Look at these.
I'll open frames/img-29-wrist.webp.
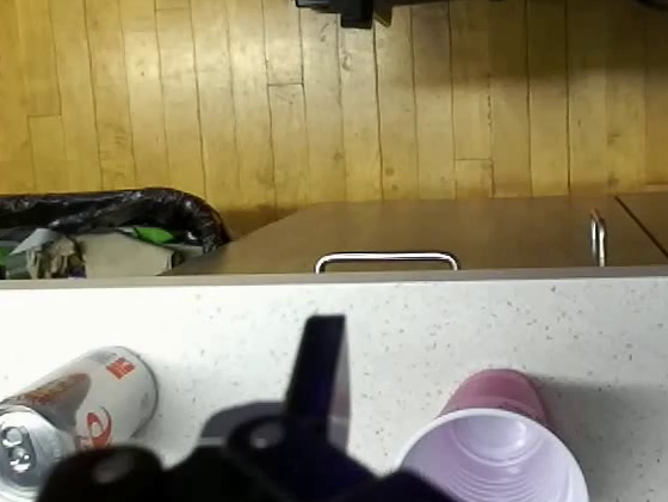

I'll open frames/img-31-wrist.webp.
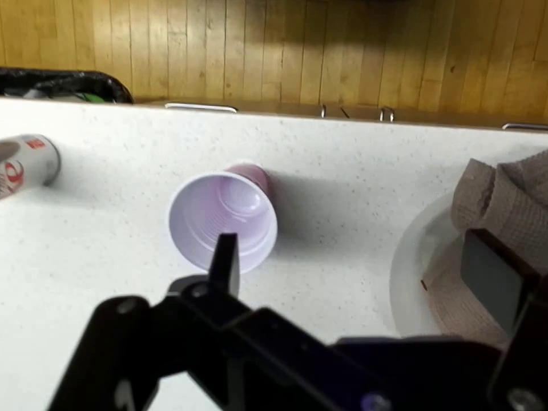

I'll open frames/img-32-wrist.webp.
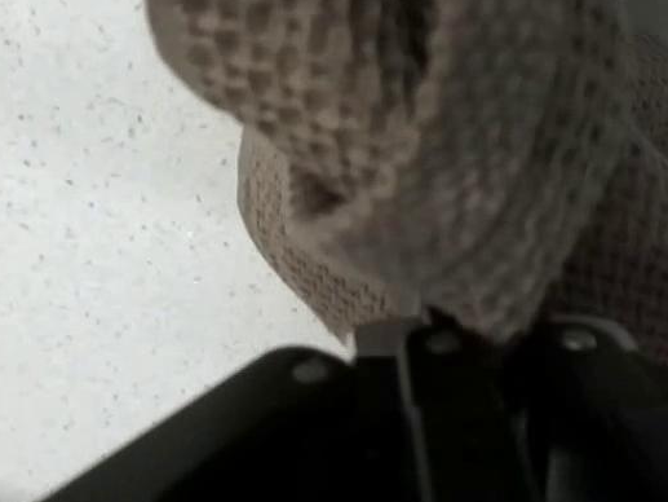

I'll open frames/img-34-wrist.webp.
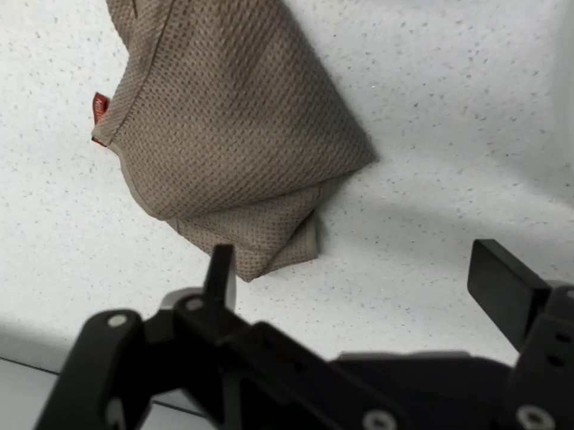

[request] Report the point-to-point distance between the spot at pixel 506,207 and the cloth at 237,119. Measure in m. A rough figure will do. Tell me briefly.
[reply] The distance is about 0.20 m.
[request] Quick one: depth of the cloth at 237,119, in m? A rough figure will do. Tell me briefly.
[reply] The depth is 0.29 m.
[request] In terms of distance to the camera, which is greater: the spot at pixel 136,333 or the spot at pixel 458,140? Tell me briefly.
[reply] The more distant is the spot at pixel 458,140.
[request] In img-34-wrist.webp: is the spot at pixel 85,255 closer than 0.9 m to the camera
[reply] yes
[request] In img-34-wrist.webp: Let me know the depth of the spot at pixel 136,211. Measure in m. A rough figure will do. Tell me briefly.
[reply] Roughly 0.38 m.
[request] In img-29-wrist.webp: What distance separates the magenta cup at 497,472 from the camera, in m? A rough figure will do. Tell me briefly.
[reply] Close to 0.49 m.
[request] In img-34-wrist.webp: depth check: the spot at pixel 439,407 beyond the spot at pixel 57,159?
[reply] no
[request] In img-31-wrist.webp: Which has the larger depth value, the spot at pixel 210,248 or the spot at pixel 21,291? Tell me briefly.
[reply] I'd go with the spot at pixel 21,291.
